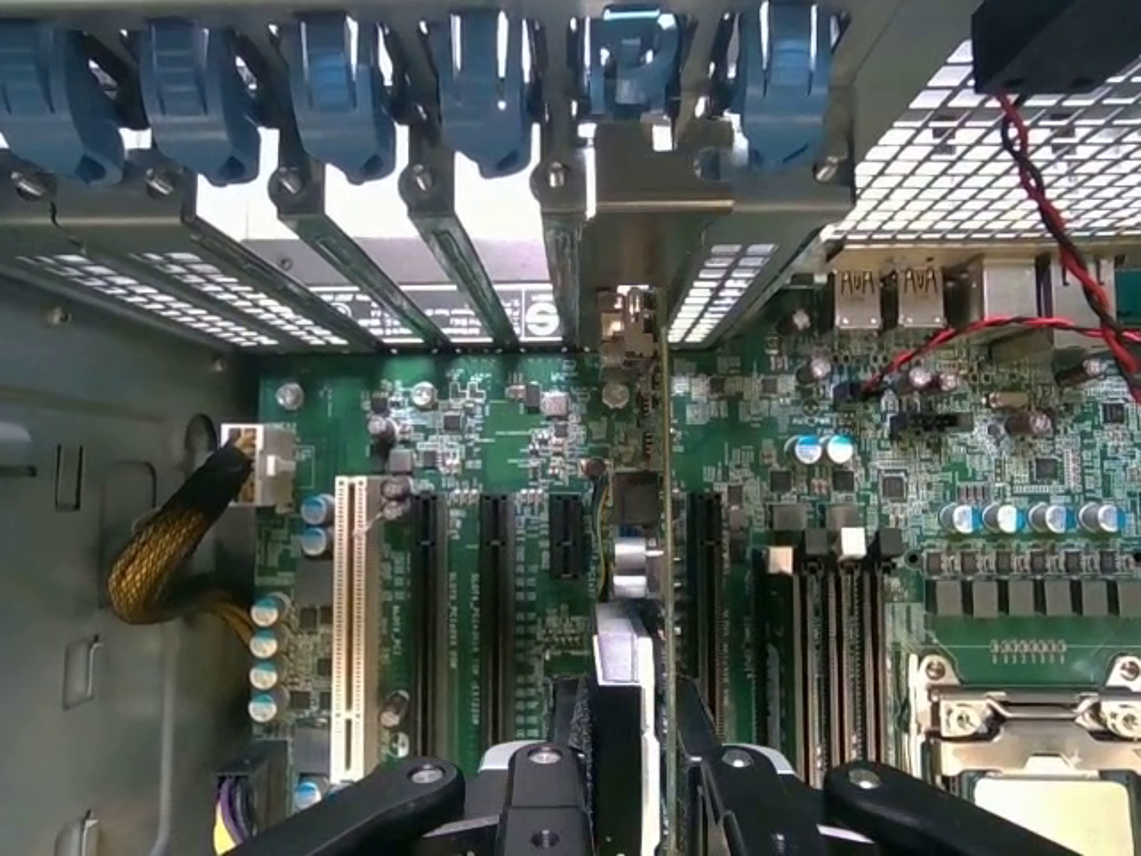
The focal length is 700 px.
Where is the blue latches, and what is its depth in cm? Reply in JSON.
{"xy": [480, 79], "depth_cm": 9.2}
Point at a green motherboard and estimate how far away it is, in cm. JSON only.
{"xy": [501, 428], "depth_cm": 21.6}
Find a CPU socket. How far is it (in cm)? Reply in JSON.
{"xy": [1034, 757], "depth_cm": 19.8}
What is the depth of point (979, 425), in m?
0.211
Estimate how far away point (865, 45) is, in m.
0.096
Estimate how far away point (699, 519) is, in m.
0.207
